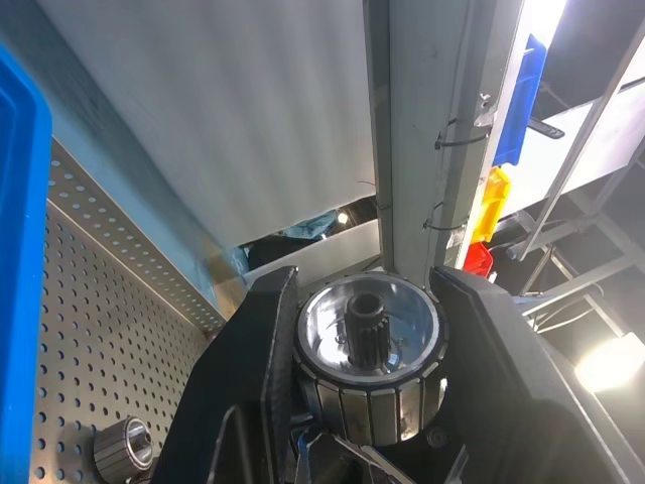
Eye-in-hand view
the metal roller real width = 2.8 centimeters
